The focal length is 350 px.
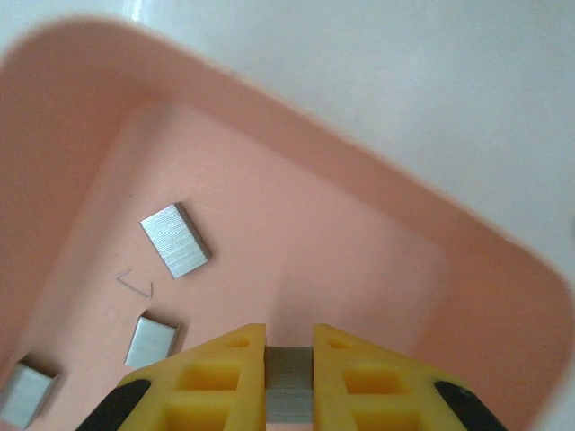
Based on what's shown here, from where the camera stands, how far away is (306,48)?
0.10 m

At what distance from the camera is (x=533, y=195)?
11.3 cm

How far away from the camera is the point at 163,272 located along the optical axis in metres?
0.11

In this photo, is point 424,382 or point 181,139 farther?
point 181,139

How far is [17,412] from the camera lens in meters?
0.11

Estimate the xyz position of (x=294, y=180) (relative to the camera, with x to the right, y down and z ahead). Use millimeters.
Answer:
(2, -10, 104)

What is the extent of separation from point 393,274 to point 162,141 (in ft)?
0.26

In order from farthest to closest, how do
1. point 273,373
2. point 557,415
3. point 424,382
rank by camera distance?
1. point 557,415
2. point 273,373
3. point 424,382

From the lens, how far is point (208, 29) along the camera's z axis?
10.1 cm

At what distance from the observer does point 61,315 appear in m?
0.11

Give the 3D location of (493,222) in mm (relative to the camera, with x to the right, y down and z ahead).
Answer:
(68, 2, 114)

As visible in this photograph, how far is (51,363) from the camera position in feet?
0.36

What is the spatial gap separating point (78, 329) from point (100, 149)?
5.6 cm

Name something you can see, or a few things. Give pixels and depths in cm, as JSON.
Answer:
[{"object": "pink tray", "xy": [386, 269], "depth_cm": 10.9}, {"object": "staples", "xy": [287, 384], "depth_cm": 8.4}]

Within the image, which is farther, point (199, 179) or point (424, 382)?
point (199, 179)

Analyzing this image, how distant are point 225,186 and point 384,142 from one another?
1.98 inches

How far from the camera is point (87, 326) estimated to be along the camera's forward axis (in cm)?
10.8
